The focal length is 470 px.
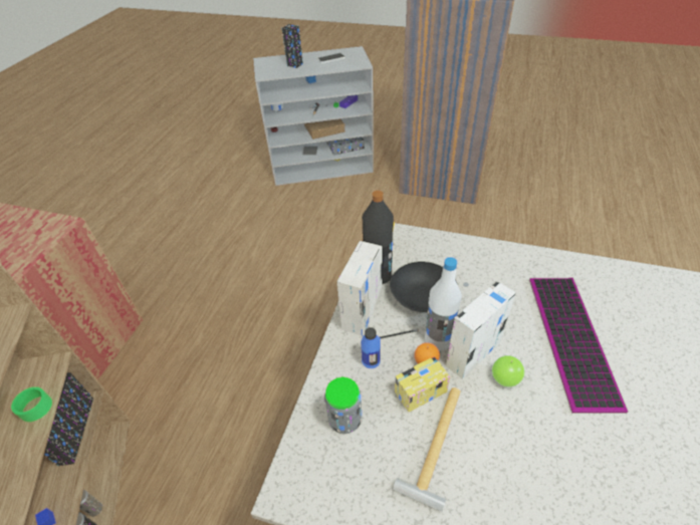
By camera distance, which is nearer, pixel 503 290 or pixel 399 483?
pixel 399 483

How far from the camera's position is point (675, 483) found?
0.991 metres

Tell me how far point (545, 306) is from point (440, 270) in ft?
1.025

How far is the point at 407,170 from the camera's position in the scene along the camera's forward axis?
2.874 metres

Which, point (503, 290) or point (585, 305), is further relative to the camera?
point (585, 305)

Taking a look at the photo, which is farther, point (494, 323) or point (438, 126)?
point (438, 126)

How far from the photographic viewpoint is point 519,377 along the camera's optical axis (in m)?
1.128

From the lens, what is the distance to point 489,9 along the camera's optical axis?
214.7 cm

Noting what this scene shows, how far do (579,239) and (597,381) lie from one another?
5.579 ft

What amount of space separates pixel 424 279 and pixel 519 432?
513 millimetres

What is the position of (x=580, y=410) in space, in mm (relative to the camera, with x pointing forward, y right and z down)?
(1103, 548, 350)

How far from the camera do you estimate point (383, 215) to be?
1.260 metres

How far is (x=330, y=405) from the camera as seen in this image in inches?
40.30

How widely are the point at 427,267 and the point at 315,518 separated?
2.468 feet

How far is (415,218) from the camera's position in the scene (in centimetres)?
283.7

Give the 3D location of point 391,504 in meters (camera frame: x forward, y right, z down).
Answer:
(0.989, 0.088, 0.514)

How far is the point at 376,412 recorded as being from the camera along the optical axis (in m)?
1.139
